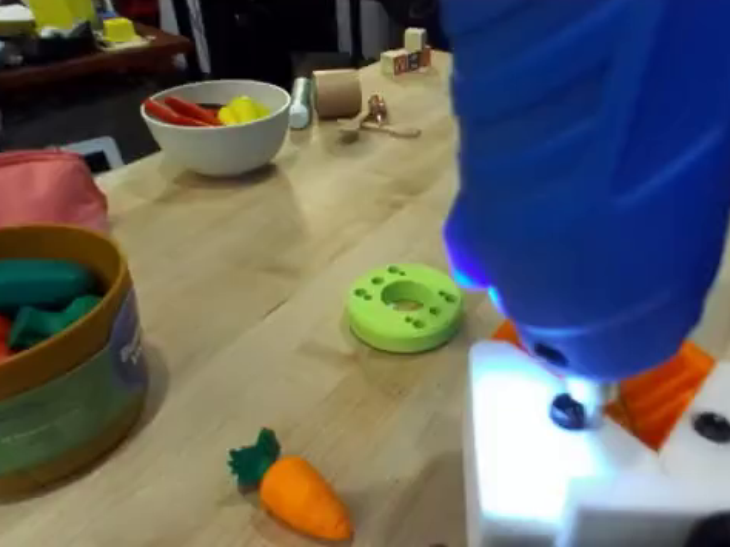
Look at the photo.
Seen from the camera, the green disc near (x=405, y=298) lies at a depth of 0.443 metres.
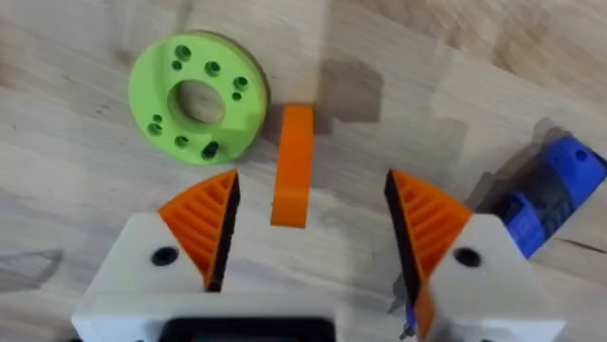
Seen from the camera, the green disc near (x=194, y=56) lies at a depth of 0.209 metres.
